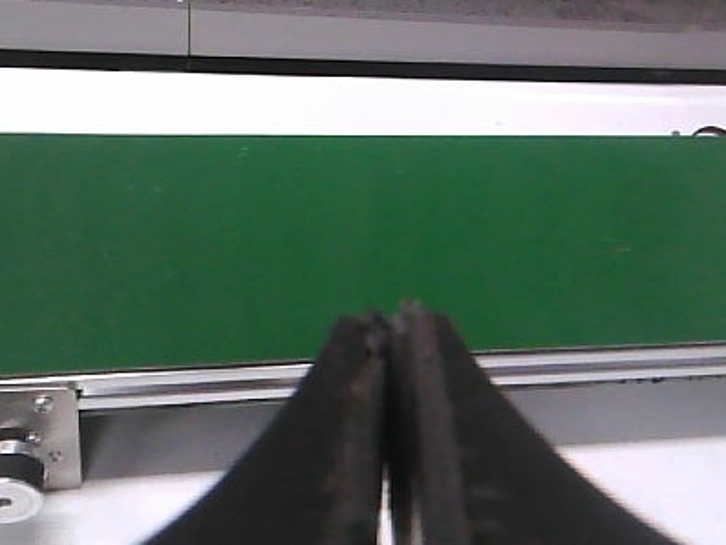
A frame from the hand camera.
- Estimate how far from the lens the spot at column 88, row 37 is. (in millimetres) Leave out the unit.
= 604
- What's the camera depth reading for the spot at column 138, row 425 in millimetres? Leave out the unit.
= 423
- Verify: the spot at column 35, row 52 has smaller depth from the camera than the spot at column 264, row 522.
= nope
- What's the z-distance of the spot at column 194, row 260 from the camera in millimetres? Leave out the unit.
= 402
- Give the 3D distance separating the spot at column 264, row 522 and the spot at column 35, row 52. (in millimetres) Leave out the unit.
= 602
